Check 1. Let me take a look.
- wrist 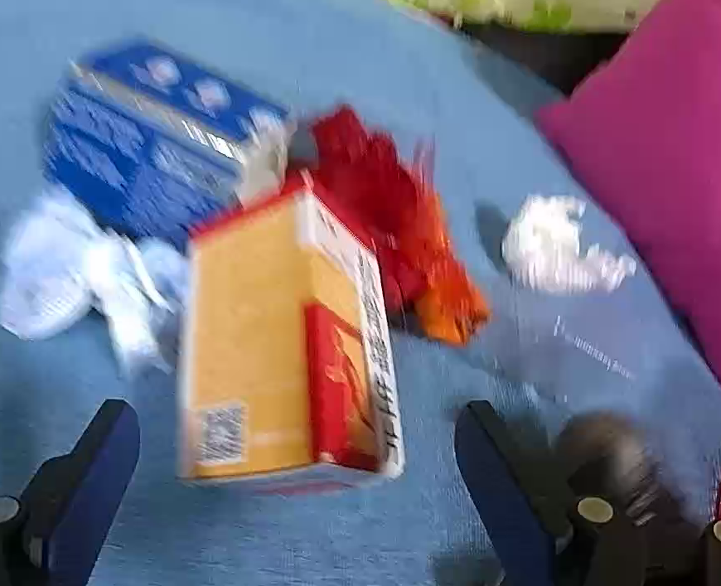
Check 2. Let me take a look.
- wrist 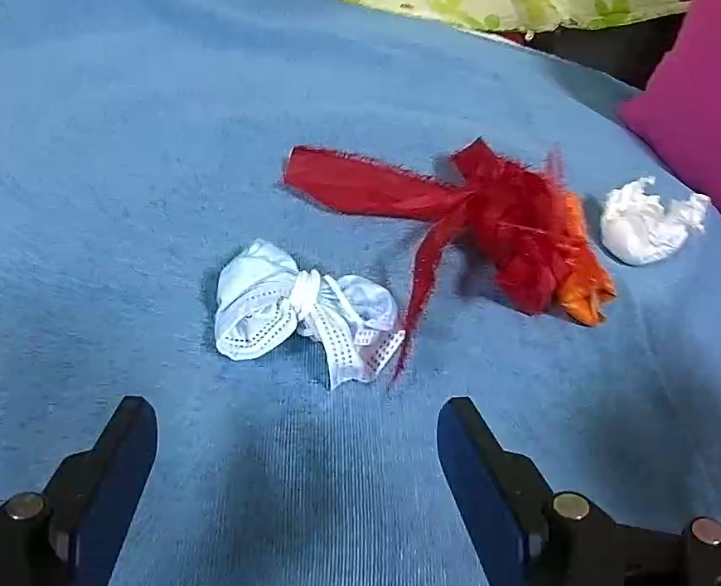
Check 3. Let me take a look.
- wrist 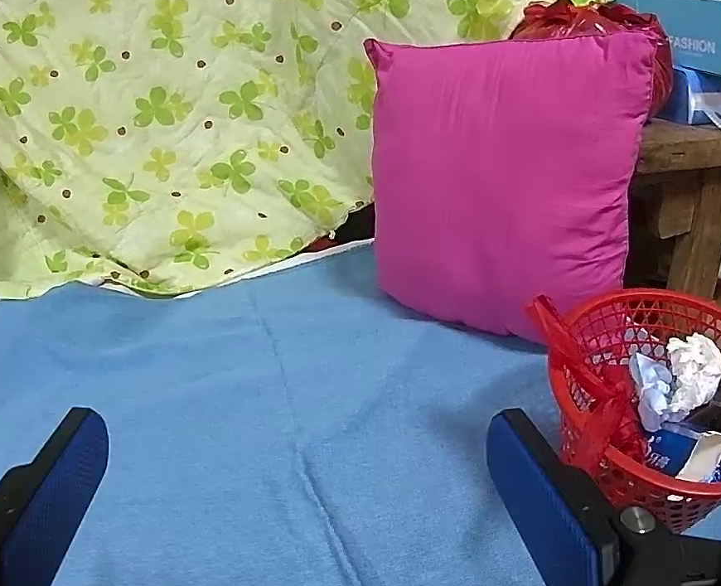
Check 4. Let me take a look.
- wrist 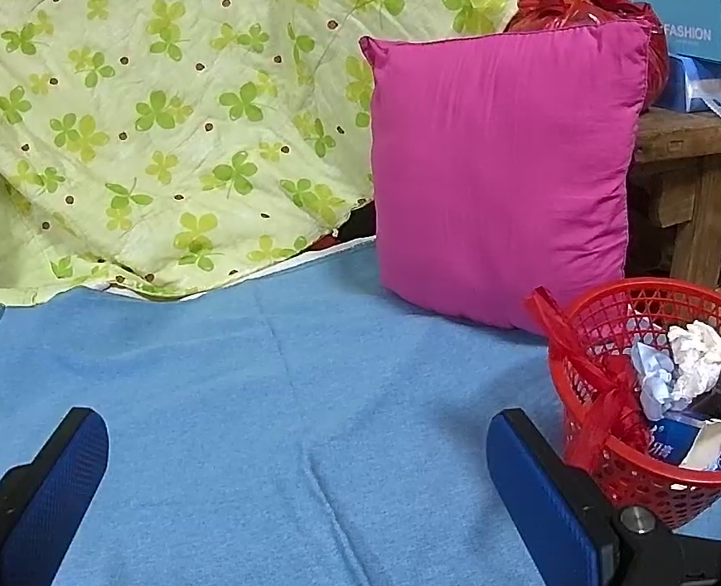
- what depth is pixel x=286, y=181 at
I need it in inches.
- Relative to the camera, pixel x=286, y=181 sits at a depth of 42.2 inches.
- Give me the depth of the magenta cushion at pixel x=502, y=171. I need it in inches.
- The z-distance from the camera to the magenta cushion at pixel x=502, y=171 is 21.0 inches.
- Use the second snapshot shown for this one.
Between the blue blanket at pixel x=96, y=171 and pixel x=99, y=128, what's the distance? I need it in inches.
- Going straight from the blue blanket at pixel x=96, y=171 to pixel x=99, y=128 covers 1.8 inches.
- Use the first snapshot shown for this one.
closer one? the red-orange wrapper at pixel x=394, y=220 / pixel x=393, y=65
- In the comparison between the red-orange wrapper at pixel x=394, y=220 and pixel x=393, y=65, the closer to the camera is the red-orange wrapper at pixel x=394, y=220.
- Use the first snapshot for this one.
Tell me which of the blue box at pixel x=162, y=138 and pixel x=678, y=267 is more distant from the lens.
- Between the blue box at pixel x=162, y=138 and pixel x=678, y=267, the object deeper in the scene is pixel x=678, y=267.
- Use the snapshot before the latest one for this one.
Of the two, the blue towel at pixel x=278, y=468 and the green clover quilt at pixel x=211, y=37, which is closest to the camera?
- Of the blue towel at pixel x=278, y=468 and the green clover quilt at pixel x=211, y=37, the one in front from the camera's view is the blue towel.
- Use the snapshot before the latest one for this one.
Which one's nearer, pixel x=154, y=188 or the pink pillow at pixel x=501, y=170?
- Between the pink pillow at pixel x=501, y=170 and pixel x=154, y=188, the nearer to the camera turns out to be the pink pillow at pixel x=501, y=170.
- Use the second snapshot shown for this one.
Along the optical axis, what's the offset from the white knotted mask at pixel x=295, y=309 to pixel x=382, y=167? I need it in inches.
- Depth-wise, pixel x=382, y=167 exceeds the white knotted mask at pixel x=295, y=309 by 3.3 inches.
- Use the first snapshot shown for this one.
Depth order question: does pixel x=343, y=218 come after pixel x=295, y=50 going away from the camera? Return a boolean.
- False
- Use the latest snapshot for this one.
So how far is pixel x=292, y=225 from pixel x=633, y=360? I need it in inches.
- Pixel x=633, y=360 lies at a distance from pixel x=292, y=225 of about 31.4 inches.
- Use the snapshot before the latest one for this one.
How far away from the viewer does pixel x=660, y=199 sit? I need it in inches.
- Pixel x=660, y=199 sits 23.6 inches from the camera.
